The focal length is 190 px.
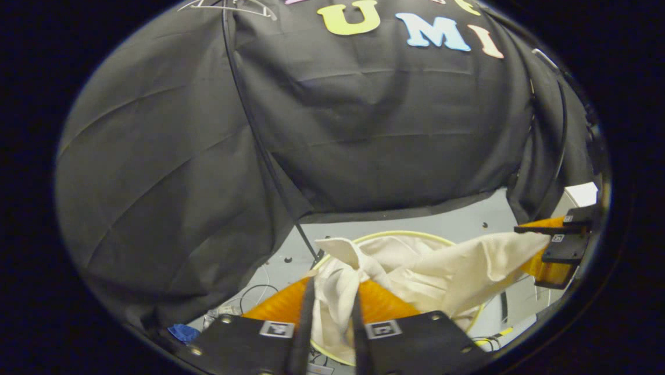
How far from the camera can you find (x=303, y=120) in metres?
0.834

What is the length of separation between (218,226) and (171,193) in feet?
0.980

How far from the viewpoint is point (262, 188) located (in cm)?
97.6

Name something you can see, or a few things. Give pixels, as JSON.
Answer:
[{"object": "round laundry hamper", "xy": [400, 233]}, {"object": "black rail", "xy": [253, 127]}]

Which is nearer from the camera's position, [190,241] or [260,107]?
[190,241]

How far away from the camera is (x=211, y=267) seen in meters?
0.705

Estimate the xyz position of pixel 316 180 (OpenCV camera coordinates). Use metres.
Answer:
(-0.091, -0.043, 1.056)

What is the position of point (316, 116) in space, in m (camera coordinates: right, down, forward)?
(-0.074, -0.381, 0.817)

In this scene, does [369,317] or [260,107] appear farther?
[260,107]

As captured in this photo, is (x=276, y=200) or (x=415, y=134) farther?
(x=276, y=200)

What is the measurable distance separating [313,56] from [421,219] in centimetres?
118.5

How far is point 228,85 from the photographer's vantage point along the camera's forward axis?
0.672 m

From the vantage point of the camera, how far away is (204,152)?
25.56 inches

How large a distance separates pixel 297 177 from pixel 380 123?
0.559 m

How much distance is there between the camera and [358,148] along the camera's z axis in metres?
0.903

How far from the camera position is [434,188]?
104.2 centimetres

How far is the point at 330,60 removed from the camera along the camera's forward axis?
2.115 ft

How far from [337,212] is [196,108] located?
1.089 m
